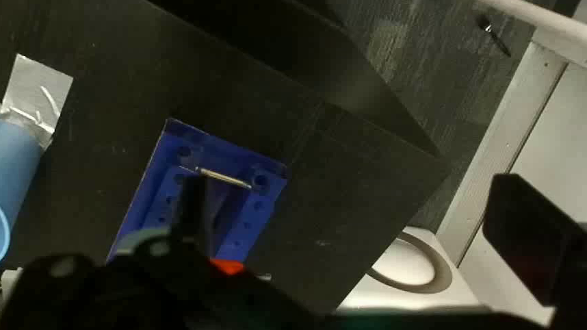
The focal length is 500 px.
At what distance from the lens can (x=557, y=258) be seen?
12.8 centimetres

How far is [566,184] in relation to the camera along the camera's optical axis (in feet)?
4.62

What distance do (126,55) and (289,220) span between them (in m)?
0.23

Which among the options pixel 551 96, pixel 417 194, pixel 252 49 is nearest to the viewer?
pixel 252 49

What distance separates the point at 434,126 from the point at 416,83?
0.17 m

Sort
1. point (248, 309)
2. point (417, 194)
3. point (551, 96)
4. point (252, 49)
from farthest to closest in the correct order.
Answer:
point (551, 96) → point (417, 194) → point (252, 49) → point (248, 309)

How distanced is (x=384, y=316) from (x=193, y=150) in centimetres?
39.4

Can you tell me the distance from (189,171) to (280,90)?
114mm

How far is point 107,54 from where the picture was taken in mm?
434

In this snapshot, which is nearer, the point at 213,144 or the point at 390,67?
the point at 213,144

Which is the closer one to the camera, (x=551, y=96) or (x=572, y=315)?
(x=572, y=315)

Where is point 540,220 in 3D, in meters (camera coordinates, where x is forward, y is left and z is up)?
(0.134, -0.065, -0.015)

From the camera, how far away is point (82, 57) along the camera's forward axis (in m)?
0.43

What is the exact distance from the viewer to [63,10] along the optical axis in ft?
1.36

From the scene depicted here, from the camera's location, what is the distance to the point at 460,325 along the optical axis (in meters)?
0.09

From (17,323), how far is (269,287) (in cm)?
4.5

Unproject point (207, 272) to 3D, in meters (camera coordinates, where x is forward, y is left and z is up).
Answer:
(0.100, 0.017, -0.022)

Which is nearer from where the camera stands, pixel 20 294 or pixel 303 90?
pixel 20 294

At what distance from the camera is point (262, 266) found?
55.3 centimetres

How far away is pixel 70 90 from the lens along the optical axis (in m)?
0.44

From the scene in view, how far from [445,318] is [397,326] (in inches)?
0.42

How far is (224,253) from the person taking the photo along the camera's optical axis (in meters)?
0.52

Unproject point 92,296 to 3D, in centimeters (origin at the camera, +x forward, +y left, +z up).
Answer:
(10.0, 4.1, -2.7)
